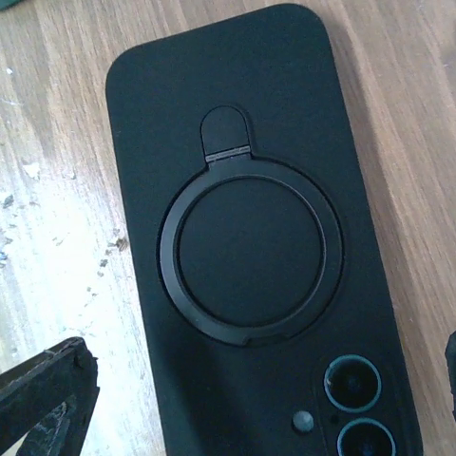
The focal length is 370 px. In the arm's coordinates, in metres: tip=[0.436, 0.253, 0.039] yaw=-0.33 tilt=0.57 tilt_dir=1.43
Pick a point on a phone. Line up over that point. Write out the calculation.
Phone: at (351, 380)
Spot straight below the gripper: (276, 346)
Error right in the image ~ 0.021 m
Error up in the image ~ -0.009 m
Image right, in the arm's axes = (cos(yaw), sin(yaw)) = (cos(-0.33), sin(-0.33)) = (0.946, -0.324)
Image up, in the arm's axes = (-sin(yaw), cos(yaw)) = (0.324, 0.946)
Move = error right * image right + error up * image up = 0.021 * (0.946, -0.324) + (-0.009) * (0.324, 0.946) = (0.017, -0.015) m
Goal = tip + move = (0.436, 0.253) + (0.017, -0.015) = (0.453, 0.238) m
Length of the move = sqrt(0.017**2 + (-0.015)**2) = 0.023 m
Lined up to begin with (within 0.02 m)? 0.023 >= 0.02, so no
